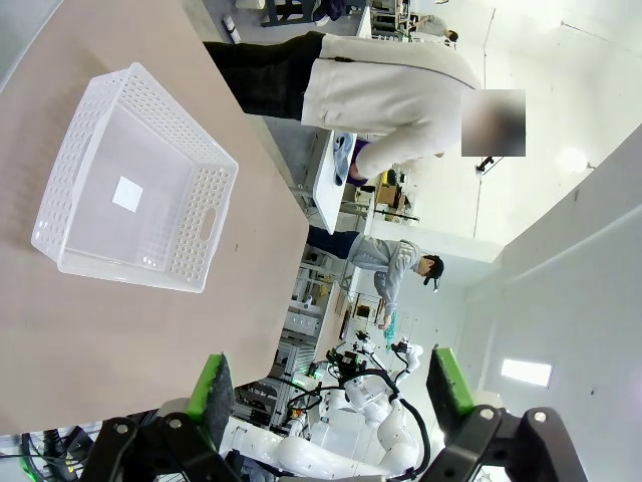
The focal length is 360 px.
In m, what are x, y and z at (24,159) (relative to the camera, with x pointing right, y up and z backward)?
(-0.298, 0.092, -0.282)

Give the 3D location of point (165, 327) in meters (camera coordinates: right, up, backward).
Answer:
(-0.289, -0.153, -0.657)

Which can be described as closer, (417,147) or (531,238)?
(417,147)

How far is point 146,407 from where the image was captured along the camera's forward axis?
610mm

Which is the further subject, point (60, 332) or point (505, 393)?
point (505, 393)

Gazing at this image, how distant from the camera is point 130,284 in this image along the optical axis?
0.530 meters

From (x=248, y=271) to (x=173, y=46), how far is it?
0.741 meters

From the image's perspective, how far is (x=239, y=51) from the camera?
105.4 centimetres

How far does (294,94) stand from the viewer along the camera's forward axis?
103.6 cm

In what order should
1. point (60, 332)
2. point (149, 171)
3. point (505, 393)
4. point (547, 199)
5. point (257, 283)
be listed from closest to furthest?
point (60, 332)
point (149, 171)
point (257, 283)
point (505, 393)
point (547, 199)

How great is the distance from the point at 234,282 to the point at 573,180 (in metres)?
4.663

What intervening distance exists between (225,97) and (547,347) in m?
3.020

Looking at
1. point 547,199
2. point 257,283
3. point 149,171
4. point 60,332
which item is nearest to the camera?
point 60,332

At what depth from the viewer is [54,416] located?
1.178ft

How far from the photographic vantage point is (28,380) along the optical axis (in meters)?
0.316

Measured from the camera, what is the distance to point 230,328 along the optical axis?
1046mm

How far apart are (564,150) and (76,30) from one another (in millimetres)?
5191

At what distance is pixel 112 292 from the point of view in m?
0.483

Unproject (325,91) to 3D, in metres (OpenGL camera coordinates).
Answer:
(0.035, 0.456, -0.991)

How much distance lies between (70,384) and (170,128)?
1.291 feet

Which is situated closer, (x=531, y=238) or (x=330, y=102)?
(x=330, y=102)

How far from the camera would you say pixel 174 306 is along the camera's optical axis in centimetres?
68.5

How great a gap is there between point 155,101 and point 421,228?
4477 mm
